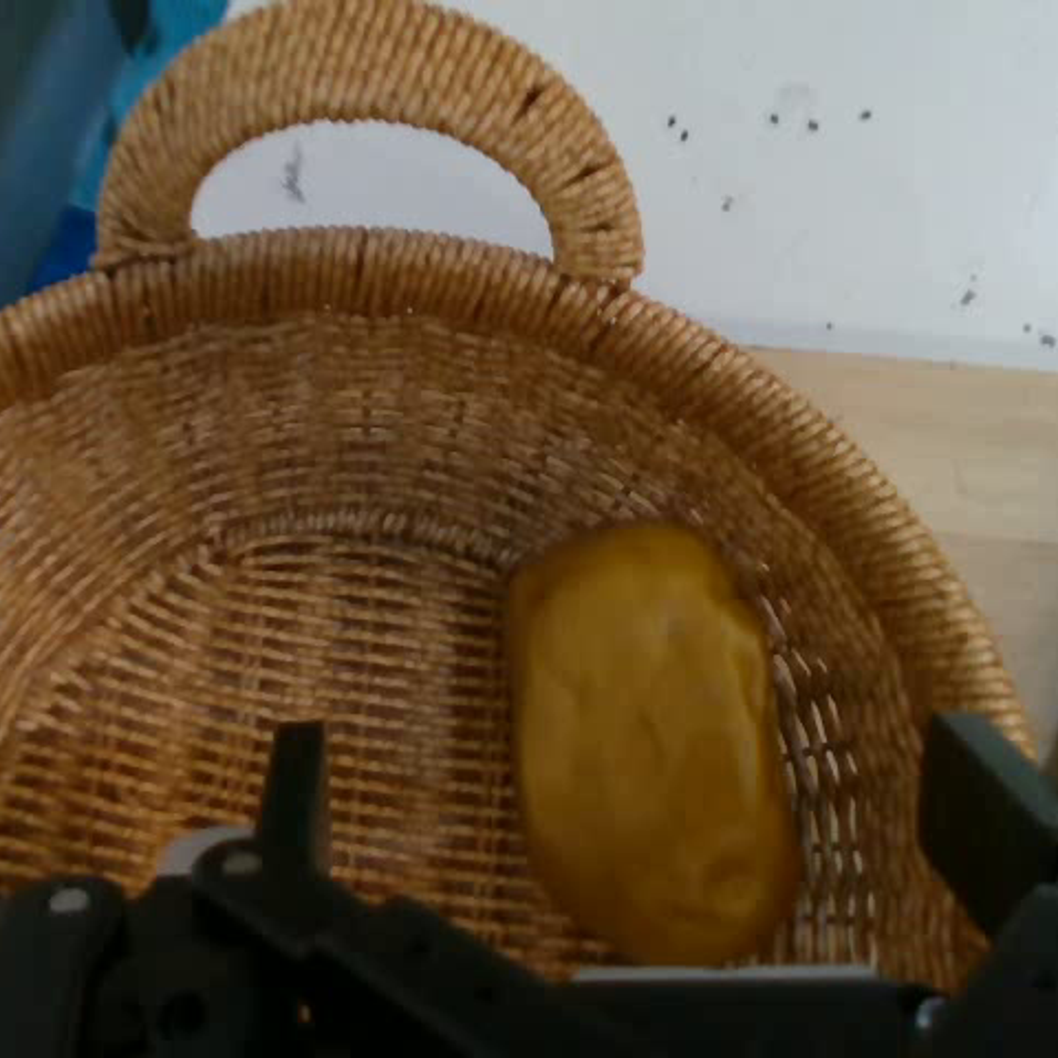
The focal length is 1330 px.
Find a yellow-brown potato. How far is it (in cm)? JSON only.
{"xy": [644, 739], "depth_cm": 26.4}
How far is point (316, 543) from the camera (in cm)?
32.9
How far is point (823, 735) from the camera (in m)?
0.29
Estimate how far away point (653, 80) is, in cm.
39.1
